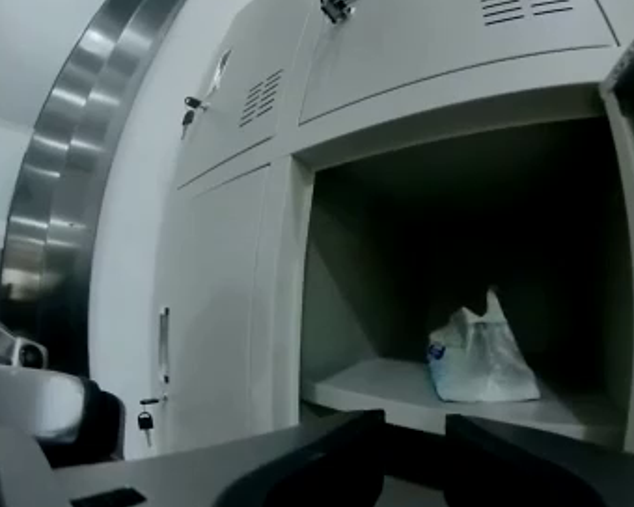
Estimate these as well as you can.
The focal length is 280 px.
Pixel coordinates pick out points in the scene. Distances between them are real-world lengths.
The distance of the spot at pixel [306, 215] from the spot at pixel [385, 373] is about 200 mm.
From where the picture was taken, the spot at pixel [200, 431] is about 315 mm away.
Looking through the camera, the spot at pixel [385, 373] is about 307 mm away.
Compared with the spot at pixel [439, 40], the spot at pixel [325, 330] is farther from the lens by 138 mm.
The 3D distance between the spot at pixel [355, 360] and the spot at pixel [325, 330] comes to 77 mm.
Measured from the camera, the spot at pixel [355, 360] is 355 mm away.
